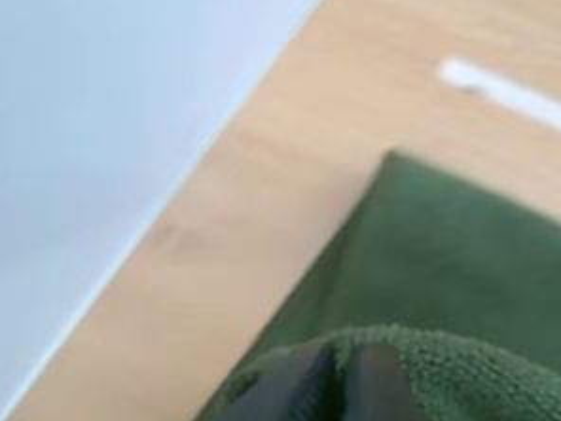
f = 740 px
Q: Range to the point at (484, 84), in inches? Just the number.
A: 10.7
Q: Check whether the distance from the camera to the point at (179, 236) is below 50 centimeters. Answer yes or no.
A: yes
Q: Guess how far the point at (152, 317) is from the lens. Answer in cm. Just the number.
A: 23.0
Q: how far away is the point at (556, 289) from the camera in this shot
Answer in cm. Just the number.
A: 22.1
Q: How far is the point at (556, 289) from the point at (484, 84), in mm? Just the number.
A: 90
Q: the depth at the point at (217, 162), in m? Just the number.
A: 0.256
